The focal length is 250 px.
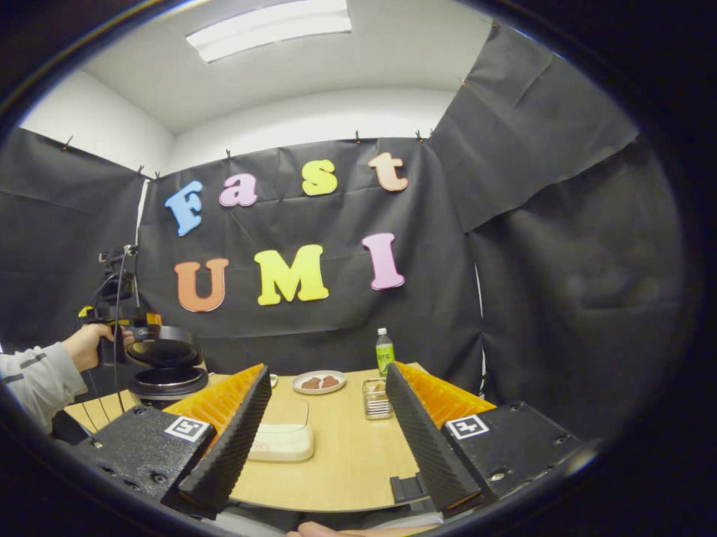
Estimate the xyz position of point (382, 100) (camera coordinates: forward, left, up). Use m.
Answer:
(1.864, -0.332, 1.938)

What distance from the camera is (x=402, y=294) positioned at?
1.161 m

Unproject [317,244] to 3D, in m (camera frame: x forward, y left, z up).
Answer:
(1.242, 0.212, 0.146)

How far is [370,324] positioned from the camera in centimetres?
112.9

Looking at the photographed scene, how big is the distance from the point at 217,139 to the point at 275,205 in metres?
1.432

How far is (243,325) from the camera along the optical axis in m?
1.067

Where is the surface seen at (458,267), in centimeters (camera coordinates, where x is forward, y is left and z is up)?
(117.0, -52.0, 0.9)

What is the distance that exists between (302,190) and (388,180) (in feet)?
1.683

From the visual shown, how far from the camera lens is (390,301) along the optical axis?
3.788 ft

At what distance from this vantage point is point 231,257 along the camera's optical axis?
1.138 metres

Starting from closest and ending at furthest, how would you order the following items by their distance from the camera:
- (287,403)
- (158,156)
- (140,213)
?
(287,403) → (140,213) → (158,156)

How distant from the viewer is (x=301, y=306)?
1147mm

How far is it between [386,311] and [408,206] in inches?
25.67

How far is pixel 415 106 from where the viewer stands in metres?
1.832

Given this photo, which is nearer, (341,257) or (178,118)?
(341,257)

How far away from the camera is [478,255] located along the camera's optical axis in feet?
3.670

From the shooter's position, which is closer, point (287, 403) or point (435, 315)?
point (287, 403)

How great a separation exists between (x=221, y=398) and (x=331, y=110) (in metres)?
2.470

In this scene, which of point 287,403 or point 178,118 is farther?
point 178,118

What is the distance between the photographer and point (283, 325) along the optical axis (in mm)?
1103

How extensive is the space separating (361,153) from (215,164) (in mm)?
984

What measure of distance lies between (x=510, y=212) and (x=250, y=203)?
1.316 m

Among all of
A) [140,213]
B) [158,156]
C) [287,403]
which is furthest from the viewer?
[158,156]
